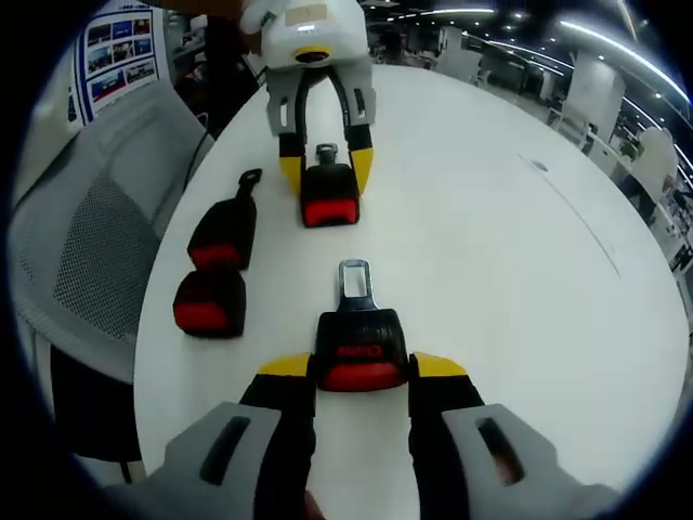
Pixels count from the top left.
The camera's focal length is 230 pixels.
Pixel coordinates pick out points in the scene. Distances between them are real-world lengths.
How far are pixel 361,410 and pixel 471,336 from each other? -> 0.093 m
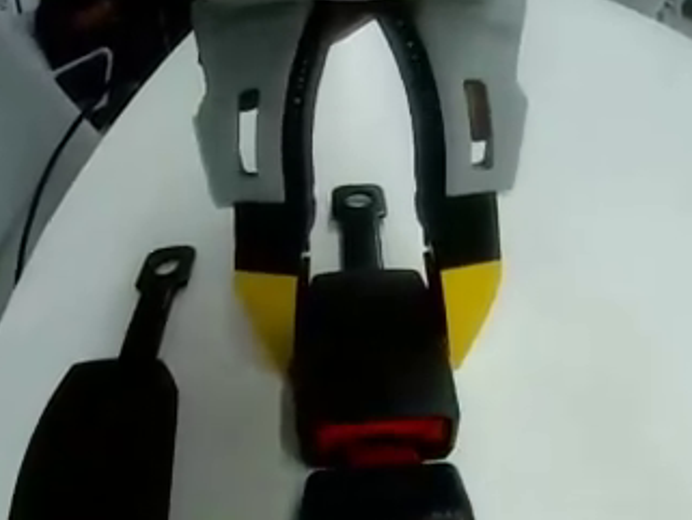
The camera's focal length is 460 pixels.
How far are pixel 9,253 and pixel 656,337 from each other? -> 0.392 m
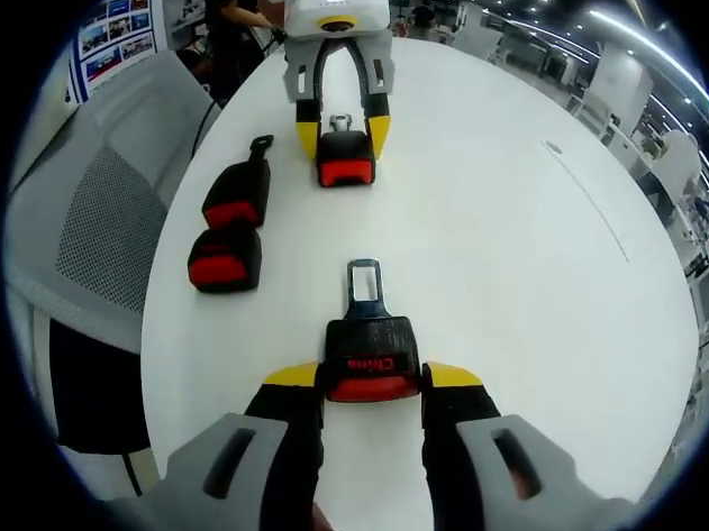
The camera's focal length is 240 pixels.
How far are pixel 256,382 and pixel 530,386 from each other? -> 0.194 m
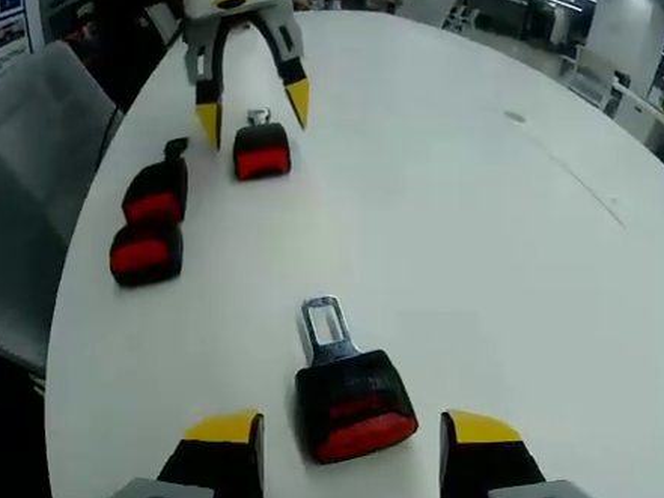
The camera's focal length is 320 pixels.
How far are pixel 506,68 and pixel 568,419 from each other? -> 0.847 m
